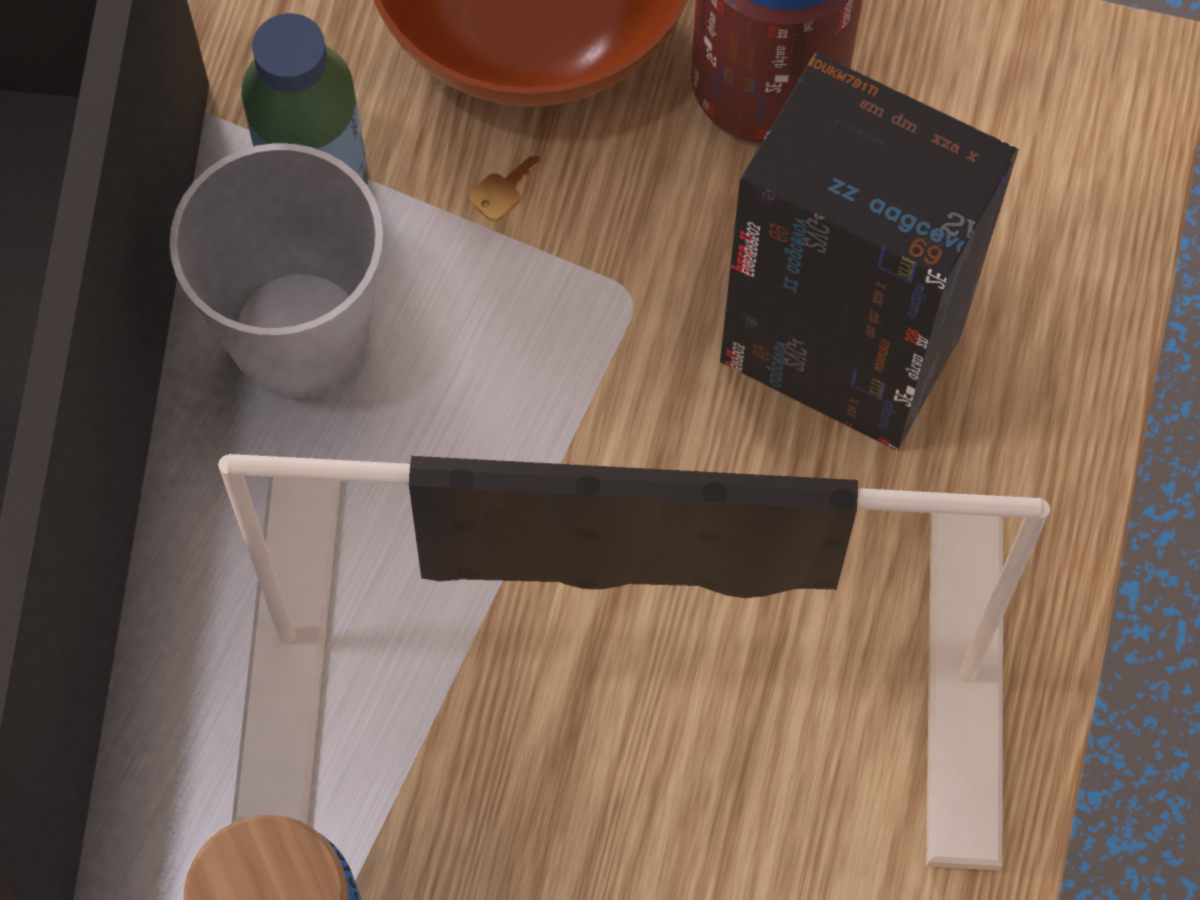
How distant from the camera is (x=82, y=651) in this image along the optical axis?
109.0cm

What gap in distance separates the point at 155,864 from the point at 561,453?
0.805 ft

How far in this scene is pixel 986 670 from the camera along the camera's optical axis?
3.739 feet

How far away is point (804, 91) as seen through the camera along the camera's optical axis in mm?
1054

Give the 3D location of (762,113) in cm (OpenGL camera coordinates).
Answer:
(7.2, 14.9, -121.2)

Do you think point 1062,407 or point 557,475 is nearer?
point 557,475

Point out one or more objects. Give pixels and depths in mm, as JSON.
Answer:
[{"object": "cup", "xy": [282, 264], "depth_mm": 1206}, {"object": "bottle", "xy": [302, 92], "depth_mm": 1135}]

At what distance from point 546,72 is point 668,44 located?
5.9 centimetres

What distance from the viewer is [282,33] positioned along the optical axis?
1.127 metres

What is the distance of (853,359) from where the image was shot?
1.129 m

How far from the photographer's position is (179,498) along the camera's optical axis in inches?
46.44

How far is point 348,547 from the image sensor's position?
1.171 metres

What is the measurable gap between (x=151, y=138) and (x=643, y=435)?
24.6cm

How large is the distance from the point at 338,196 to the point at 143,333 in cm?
10.1

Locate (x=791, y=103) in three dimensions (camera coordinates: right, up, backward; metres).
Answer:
(0.074, 0.133, -1.052)

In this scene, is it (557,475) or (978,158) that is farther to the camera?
(978,158)

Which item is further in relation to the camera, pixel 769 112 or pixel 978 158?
pixel 769 112

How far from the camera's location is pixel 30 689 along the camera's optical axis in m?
1.007
